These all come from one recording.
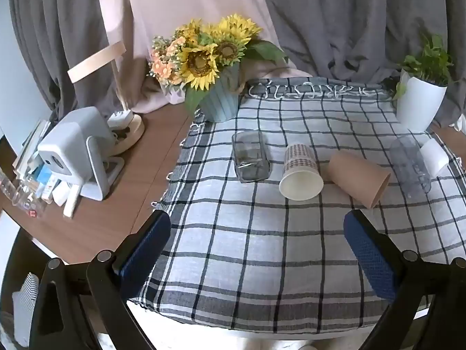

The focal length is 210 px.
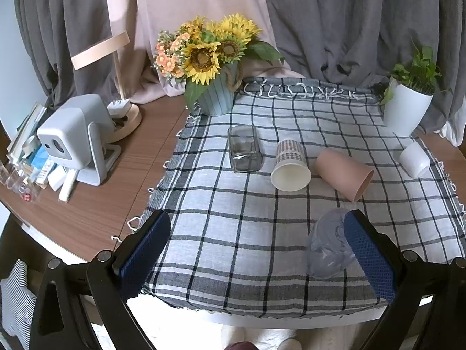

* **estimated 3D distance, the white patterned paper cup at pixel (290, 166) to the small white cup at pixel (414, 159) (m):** 0.302
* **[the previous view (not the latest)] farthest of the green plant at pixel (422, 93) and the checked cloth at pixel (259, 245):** green plant
